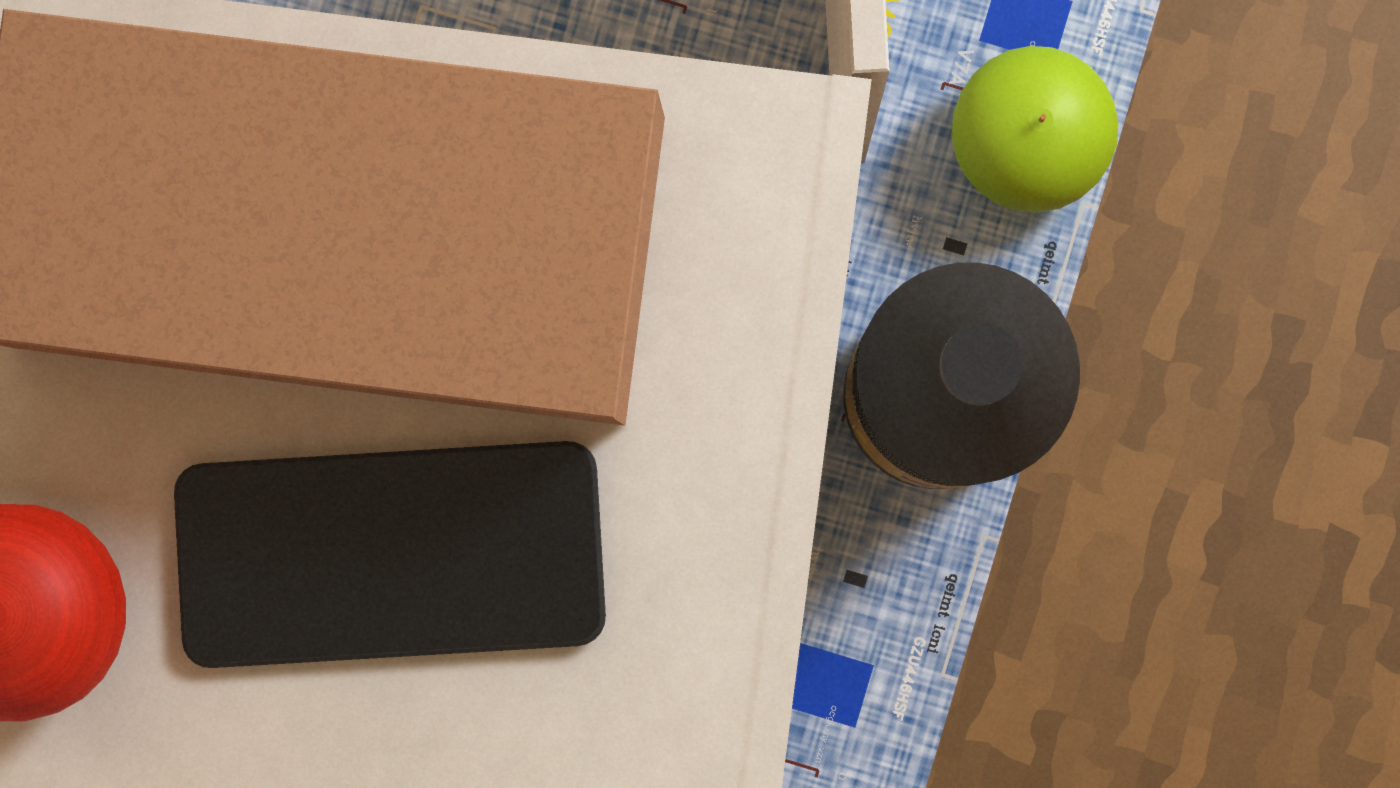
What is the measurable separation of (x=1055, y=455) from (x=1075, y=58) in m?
0.83

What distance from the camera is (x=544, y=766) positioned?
1.15 metres

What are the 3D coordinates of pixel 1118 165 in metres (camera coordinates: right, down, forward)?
(0.300, -0.164, 2.218)

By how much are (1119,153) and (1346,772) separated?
0.47 meters

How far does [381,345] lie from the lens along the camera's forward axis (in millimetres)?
1075

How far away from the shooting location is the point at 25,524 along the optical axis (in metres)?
1.10

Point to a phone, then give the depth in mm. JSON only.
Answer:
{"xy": [389, 554], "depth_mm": 1142}

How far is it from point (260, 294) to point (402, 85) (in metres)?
0.09

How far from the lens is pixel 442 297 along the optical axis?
1.07m

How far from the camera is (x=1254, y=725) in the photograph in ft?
7.22

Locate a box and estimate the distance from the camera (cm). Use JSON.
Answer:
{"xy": [323, 216], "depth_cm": 107.7}

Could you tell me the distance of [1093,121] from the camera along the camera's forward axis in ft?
4.58

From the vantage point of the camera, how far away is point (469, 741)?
1147 millimetres

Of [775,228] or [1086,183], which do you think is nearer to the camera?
[775,228]

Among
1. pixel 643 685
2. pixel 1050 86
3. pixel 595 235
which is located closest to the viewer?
pixel 595 235

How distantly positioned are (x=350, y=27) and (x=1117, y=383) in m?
1.15

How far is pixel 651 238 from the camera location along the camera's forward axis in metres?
1.15

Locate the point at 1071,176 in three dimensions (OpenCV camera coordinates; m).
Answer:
(0.168, -0.098, 1.398)

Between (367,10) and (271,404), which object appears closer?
(271,404)
